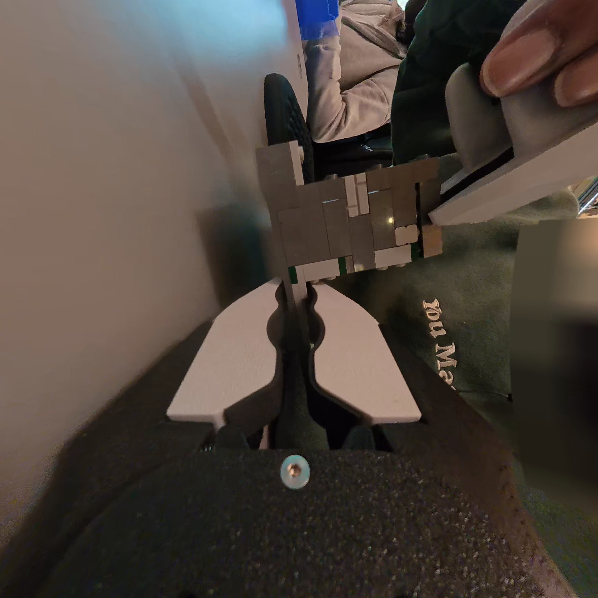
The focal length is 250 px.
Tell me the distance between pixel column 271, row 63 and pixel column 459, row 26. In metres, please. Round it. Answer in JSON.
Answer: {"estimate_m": 0.18}
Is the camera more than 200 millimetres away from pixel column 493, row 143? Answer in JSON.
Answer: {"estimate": false}
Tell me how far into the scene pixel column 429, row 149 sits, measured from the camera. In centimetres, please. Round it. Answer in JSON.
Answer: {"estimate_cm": 30}
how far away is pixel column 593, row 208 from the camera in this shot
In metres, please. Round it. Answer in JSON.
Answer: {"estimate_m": 2.29}
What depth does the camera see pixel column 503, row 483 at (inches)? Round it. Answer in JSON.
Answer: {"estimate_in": 2}
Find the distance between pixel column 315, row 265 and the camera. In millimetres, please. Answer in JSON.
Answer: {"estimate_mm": 113}
